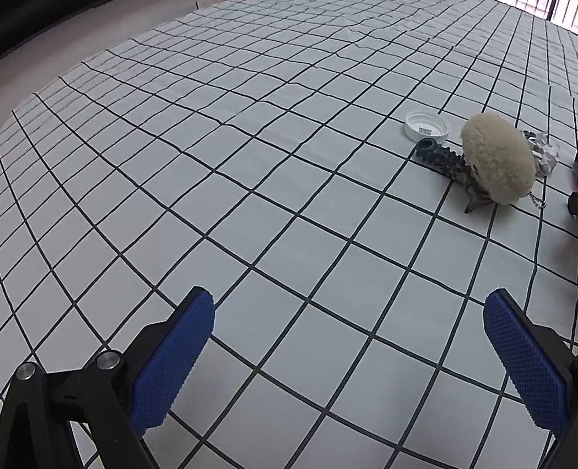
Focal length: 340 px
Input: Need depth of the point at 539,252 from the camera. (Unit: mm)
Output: Roughly 186 mm.
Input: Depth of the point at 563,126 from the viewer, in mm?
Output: Roughly 277 mm.
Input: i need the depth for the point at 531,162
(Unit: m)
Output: Roughly 0.18 m.
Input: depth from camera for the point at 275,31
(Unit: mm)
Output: Roughly 438 mm.
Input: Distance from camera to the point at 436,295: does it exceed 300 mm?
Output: No.
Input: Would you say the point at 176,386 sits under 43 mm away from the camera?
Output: No.
